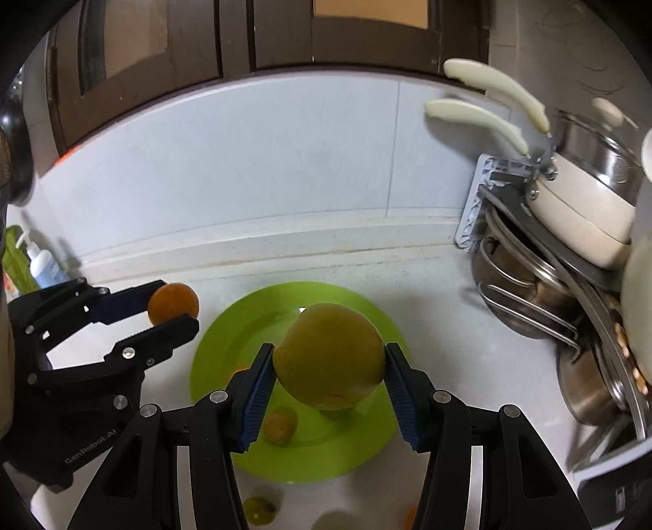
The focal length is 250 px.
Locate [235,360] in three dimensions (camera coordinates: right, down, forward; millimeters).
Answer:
(-101, 86, 247)

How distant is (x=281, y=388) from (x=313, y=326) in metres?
0.161

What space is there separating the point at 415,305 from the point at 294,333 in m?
0.236

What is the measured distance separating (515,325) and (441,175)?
232mm

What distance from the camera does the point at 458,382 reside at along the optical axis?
0.228 meters

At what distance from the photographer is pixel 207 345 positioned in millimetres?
244

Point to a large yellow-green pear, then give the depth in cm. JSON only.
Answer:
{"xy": [329, 363], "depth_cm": 9.4}

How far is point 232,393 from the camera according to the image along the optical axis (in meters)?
0.079

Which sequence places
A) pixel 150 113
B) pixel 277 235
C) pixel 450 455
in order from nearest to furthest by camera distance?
pixel 450 455 → pixel 150 113 → pixel 277 235

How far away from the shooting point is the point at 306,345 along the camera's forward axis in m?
0.097

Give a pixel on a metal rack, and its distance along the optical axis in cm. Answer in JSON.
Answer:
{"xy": [481, 204], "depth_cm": 30.1}

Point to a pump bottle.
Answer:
(43, 265)

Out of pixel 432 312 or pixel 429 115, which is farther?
pixel 432 312

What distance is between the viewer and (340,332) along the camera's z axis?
98 millimetres

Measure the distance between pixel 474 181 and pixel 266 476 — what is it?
414 mm

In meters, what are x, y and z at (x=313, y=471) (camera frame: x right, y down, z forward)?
(-0.014, 0.157, 0.162)

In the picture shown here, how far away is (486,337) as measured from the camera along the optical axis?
265 millimetres

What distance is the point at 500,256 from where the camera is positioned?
0.251m

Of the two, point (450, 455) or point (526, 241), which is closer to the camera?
point (450, 455)

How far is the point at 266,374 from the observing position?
97 mm
